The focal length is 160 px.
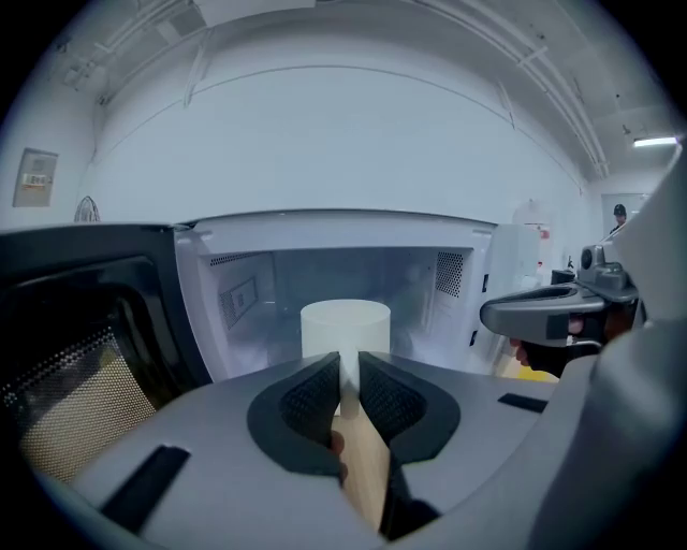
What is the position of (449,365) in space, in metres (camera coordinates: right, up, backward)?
(0.149, -0.131, -0.192)

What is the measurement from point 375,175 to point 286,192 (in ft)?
0.238

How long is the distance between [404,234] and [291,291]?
312 millimetres

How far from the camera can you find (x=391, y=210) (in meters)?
0.124

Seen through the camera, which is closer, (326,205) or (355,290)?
(326,205)

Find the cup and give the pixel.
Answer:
(344, 326)

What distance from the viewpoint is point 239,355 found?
18.0 centimetres

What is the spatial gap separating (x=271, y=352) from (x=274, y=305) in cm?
13.7

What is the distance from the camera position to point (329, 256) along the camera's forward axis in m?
0.372

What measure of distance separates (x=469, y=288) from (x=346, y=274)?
266 millimetres

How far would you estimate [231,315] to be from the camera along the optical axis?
203 mm

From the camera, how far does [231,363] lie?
142mm

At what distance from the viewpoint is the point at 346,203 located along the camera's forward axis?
0.388 ft

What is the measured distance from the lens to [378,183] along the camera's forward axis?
12.1 centimetres

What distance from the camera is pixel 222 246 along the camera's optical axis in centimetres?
11.0

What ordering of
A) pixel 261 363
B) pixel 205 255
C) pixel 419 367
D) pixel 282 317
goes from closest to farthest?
pixel 419 367 → pixel 205 255 → pixel 261 363 → pixel 282 317

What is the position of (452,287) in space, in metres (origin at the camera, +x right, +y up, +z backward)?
(0.141, -0.017, -0.191)

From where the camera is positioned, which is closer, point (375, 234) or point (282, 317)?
point (375, 234)
